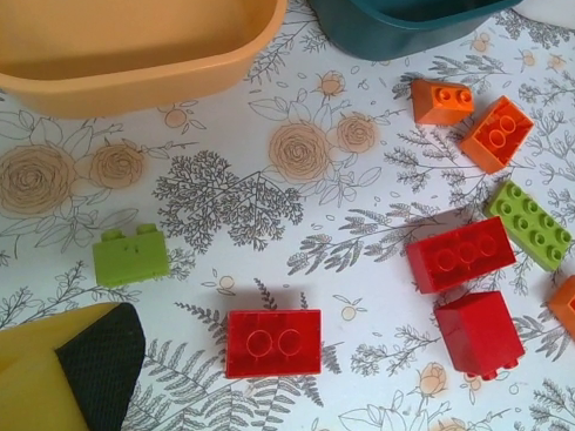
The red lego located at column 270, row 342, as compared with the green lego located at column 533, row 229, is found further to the left in the image.
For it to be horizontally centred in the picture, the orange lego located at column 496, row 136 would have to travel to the left.
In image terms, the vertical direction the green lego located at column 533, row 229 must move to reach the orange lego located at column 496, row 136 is up.
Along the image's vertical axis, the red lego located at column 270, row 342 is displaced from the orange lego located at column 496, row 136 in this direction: down.
